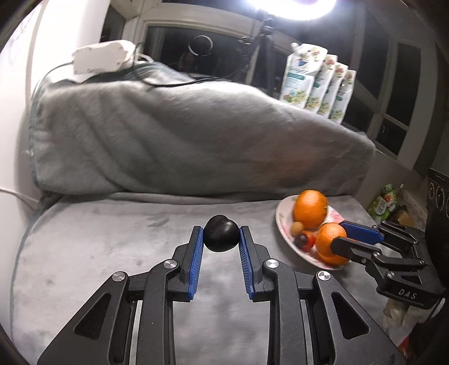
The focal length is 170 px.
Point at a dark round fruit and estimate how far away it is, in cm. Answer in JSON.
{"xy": [221, 233], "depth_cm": 11.2}
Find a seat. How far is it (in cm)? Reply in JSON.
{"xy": [98, 247], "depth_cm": 18.5}
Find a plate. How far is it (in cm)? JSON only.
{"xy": [281, 219], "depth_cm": 27.7}
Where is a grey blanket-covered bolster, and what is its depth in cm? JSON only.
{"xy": [182, 146], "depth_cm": 23.6}
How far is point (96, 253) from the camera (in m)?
0.178
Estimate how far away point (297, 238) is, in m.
0.237
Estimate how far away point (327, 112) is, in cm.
46.1
